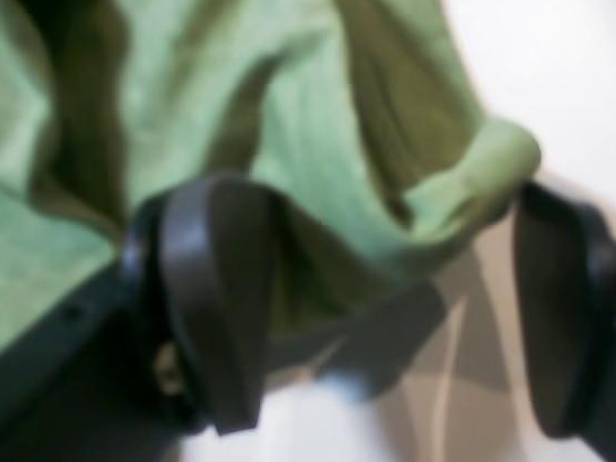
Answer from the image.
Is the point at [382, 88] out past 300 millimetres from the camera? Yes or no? No.
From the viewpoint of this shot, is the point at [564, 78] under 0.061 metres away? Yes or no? No.
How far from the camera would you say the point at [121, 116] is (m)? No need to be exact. The range from the camera to the point at [121, 116] is 0.13 metres.
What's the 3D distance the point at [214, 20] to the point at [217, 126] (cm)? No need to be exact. From the point at [214, 20] to the point at [217, 126] it is 2 centimetres.
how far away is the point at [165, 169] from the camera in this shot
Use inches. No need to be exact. The point at [165, 169] appears at a camera distance of 5 inches.
